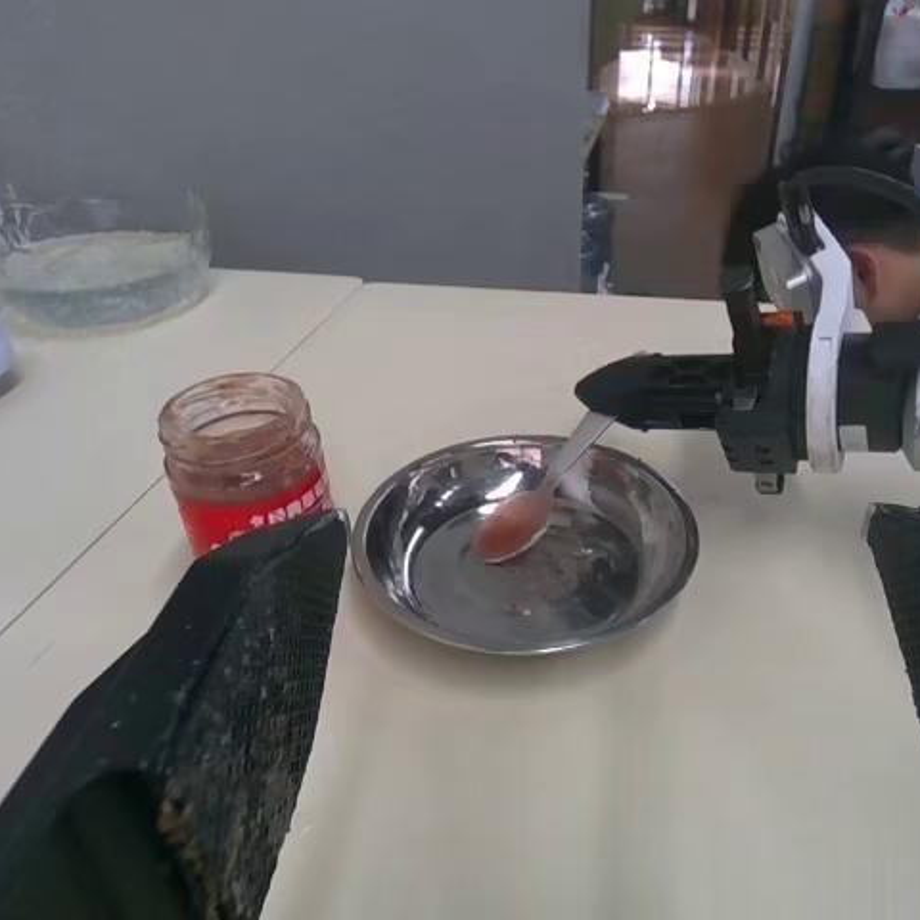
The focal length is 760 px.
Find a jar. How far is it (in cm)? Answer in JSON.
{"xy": [242, 439], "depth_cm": 26.8}
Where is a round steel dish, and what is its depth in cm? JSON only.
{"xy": [616, 554], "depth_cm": 32.4}
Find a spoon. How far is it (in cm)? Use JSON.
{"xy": [518, 522], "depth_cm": 33.5}
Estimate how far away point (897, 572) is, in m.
0.093
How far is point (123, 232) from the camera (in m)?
0.645
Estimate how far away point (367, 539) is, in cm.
30.7
